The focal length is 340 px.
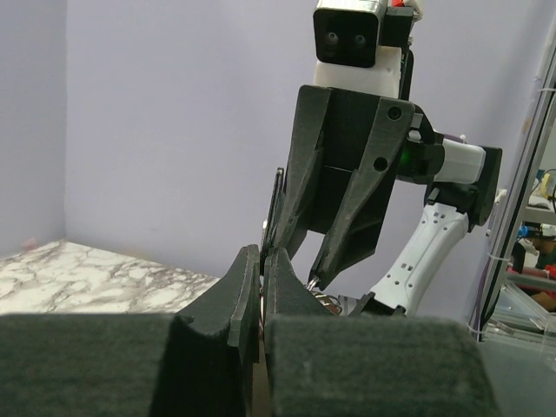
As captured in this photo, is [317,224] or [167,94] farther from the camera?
[167,94]

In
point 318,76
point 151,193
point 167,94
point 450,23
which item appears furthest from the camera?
point 151,193

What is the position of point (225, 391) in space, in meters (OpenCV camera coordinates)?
(-0.010, 0.032, 0.062)

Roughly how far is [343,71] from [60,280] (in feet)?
2.35

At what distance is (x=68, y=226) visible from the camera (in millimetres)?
909

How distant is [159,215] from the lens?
0.85 metres

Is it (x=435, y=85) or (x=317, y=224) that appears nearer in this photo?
(x=317, y=224)

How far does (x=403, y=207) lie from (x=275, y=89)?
37.9 centimetres

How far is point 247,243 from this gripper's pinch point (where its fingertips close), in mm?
682

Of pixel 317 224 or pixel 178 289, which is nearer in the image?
pixel 317 224

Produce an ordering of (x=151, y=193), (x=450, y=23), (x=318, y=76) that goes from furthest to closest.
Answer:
(x=151, y=193), (x=450, y=23), (x=318, y=76)

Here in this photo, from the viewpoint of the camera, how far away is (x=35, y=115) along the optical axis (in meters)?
0.75

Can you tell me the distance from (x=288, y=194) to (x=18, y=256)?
0.83 metres

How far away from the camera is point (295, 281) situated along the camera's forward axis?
0.10m

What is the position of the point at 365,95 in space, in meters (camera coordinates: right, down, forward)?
(0.053, -0.074, 0.215)

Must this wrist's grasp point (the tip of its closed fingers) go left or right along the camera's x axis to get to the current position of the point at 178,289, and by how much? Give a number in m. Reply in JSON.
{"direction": "left", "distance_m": 0.214}

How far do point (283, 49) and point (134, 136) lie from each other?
0.41 m

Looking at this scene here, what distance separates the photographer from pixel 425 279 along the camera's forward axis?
0.48 meters

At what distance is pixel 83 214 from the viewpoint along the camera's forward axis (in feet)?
2.93

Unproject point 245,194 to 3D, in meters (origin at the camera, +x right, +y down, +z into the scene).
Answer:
(-0.083, -0.044, 0.801)

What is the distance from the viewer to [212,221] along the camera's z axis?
83.0cm

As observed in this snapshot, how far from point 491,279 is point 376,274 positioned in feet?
0.76

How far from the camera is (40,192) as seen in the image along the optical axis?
0.81 meters

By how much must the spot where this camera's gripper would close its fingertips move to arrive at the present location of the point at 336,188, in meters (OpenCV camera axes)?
(0.045, -0.035, 0.086)

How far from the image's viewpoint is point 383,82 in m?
0.22

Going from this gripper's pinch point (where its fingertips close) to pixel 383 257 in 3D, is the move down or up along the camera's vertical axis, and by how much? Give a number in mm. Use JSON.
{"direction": "down", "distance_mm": 83}

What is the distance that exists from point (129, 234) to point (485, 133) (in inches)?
33.76
